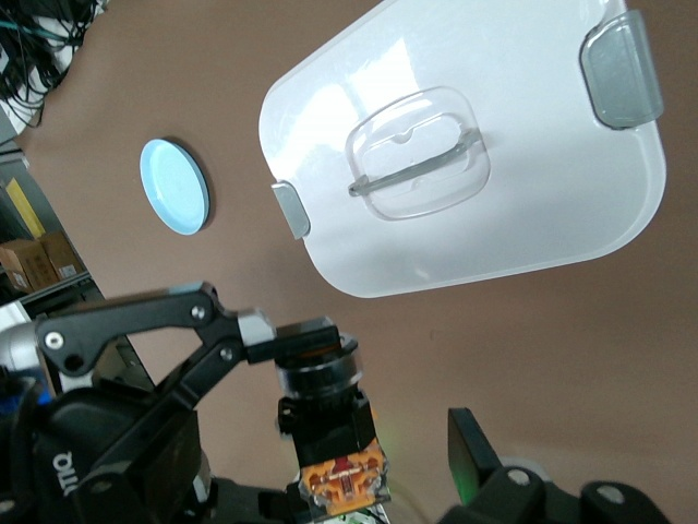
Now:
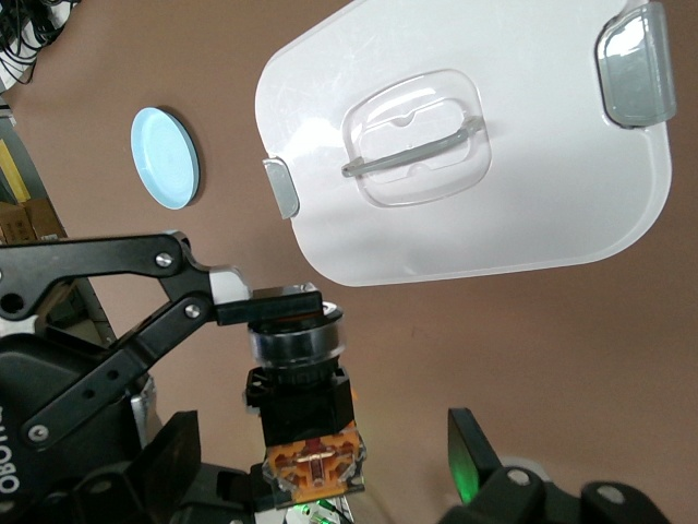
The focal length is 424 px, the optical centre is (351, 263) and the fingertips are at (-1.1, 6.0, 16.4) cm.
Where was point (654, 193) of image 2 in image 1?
[651, 189]
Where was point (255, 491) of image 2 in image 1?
[293, 508]
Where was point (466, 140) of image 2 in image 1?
[465, 152]
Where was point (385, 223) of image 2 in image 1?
[394, 235]
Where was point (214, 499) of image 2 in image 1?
[257, 518]
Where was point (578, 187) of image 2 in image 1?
[577, 188]
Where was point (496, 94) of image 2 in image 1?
[489, 106]
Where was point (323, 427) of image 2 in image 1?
[349, 446]
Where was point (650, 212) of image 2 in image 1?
[649, 206]
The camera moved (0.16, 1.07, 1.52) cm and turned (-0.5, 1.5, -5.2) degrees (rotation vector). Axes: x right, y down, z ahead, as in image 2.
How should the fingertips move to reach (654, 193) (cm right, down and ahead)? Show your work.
Match in image 1: (651, 189)
Lens distortion: small
With the camera's turn undone = (651, 189) rotated by (0.5, -1.5, 5.2) degrees = (641, 213)
Parallax in y = 213 − 193 = 20 px
Pixels from centre = 213 − 263 = -50 px
Depth = (focal length × move down − pixels from centre × move ahead) / parallax = (424 × 1.07 − (-50) × 1.52) / 20 = (453.68 − (-76)) / 20 = 529.68 / 20 = 26.5 cm
Right of the camera ≈ 19.2 cm
Down from the camera ≈ -4.4 cm
From the fingertips = (right, down, depth) − fingertips = (19.2, -4.4, 26.5) − (-1.1, 6.0, 16.4) = (20.3, -10.4, 10.1) cm
If I closed now, would that point be between the fingertips? no
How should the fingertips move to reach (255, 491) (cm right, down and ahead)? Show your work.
Match in image 1: (293, 508)
Lens distortion: small
With the camera's turn undone = (293, 508) rotated by (0.5, -1.5, 5.2) degrees = (260, 497)
Parallax in y = 497 − 491 = 6 px, too small to triangulate
Estimated depth ≈ 16.4 cm
Right of the camera = (x − centre x) × depth / focal length = (255 − 351) × 16.4 / 424 = -3.7 cm
Down from the camera = (y − centre y) × depth / focal length = (491 − 263) × 16.4 / 424 = 8.8 cm
From the fingertips = (right, down, depth) − fingertips = (-3.7, 8.8, 16.4) − (-1.1, 6.0, 16.4) = (-2.6, 2.8, 0.0) cm
If I closed now, would that point be between the fingertips? no
